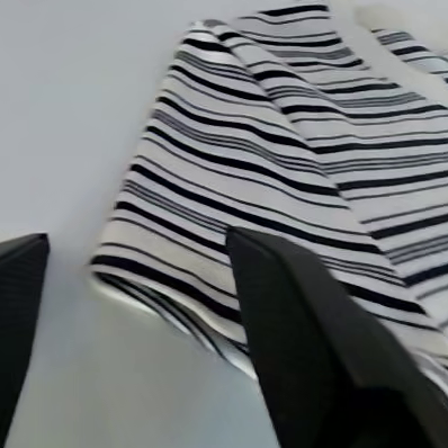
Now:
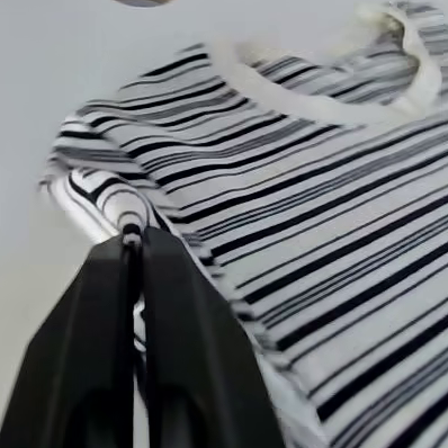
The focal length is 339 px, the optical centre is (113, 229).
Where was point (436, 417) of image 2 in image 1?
out of view
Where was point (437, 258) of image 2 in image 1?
out of view
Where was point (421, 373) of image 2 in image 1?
out of view
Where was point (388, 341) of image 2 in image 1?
out of view
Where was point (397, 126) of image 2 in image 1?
out of view
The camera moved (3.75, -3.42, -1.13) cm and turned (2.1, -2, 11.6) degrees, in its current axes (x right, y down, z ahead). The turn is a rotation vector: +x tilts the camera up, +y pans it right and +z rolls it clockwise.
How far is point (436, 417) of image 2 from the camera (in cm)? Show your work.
Same point in image 1: out of view, so can't triangulate
Estimated depth: about 12.1 cm
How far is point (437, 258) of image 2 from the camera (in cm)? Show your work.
Same point in image 1: out of view, so can't triangulate
Estimated depth: about 16.4 cm
